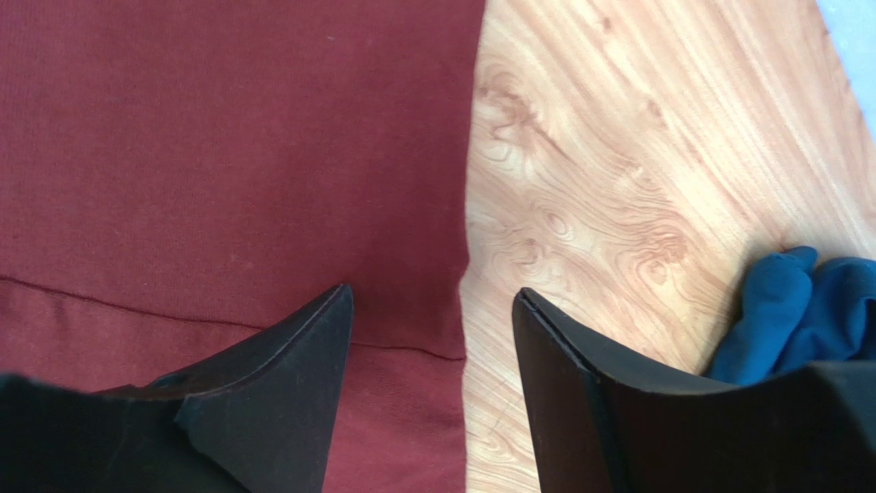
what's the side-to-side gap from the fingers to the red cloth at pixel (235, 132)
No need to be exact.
6 cm to the left

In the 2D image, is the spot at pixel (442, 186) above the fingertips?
yes

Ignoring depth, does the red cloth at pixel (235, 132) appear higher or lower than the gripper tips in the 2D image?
higher

